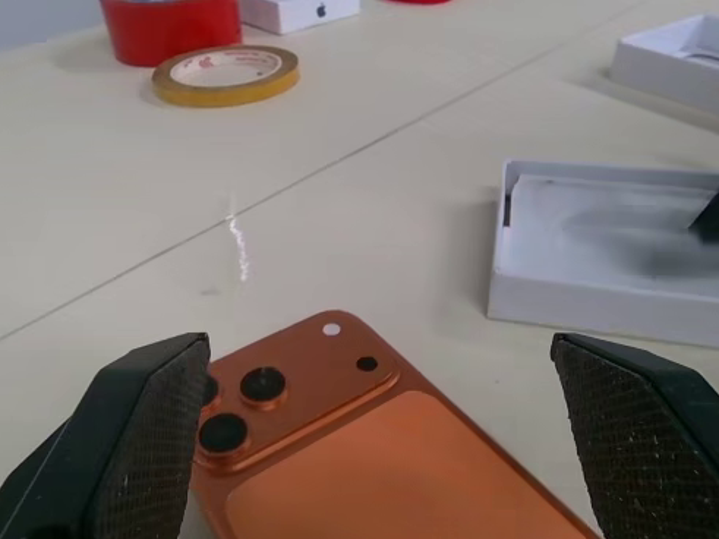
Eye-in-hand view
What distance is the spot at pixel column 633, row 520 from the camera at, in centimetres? About 8 cm from the camera.
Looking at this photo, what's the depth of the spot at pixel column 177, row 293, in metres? Maybe 0.23 m.
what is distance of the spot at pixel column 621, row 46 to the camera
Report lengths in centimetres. 39 cm.
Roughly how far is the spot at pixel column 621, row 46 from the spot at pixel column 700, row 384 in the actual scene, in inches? Around 15 in, point to point.
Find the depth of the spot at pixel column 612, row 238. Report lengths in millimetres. 247 mm from the camera.
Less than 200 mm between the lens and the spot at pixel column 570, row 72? No.
